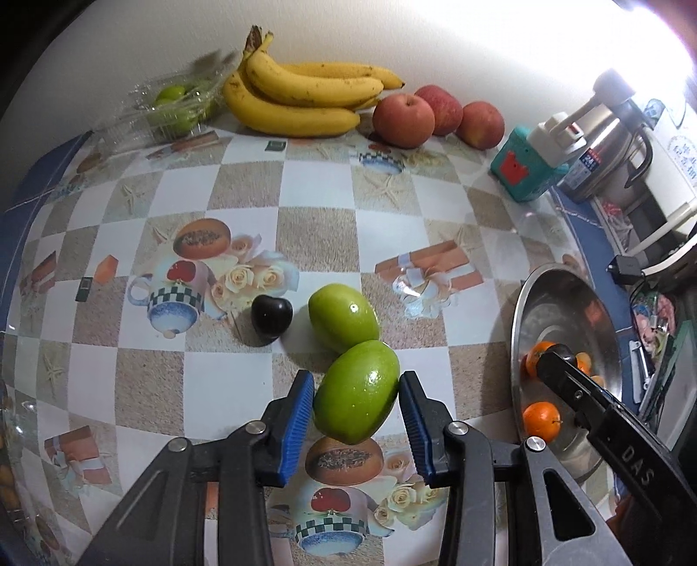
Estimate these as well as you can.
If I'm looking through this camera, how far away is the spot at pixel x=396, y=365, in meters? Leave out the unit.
0.128

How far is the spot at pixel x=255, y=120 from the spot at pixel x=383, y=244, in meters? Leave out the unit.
0.203

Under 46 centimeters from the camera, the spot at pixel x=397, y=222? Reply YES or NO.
YES

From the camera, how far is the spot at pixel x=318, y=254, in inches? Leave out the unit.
8.3

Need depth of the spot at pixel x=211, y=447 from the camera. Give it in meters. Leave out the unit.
0.069

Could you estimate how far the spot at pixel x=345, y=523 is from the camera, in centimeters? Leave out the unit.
14.3

